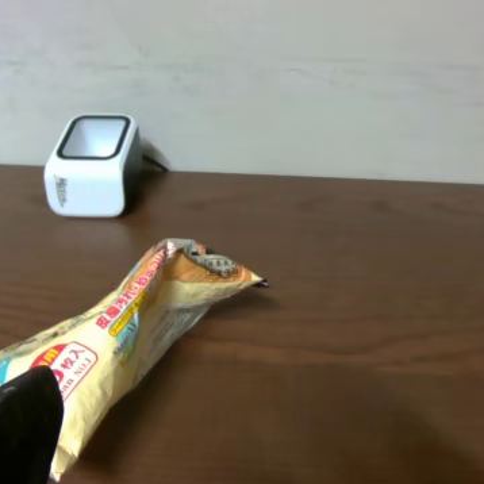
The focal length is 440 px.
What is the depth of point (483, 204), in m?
0.546
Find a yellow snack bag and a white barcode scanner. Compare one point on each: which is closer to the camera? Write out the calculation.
Yellow snack bag: pixel (100, 349), depth: about 23.4 cm
White barcode scanner: pixel (95, 157), depth: about 48.4 cm
Compare the depths: 23.4 < 48.4
Answer: yellow snack bag
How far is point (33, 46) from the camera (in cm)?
54.7
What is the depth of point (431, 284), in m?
0.403
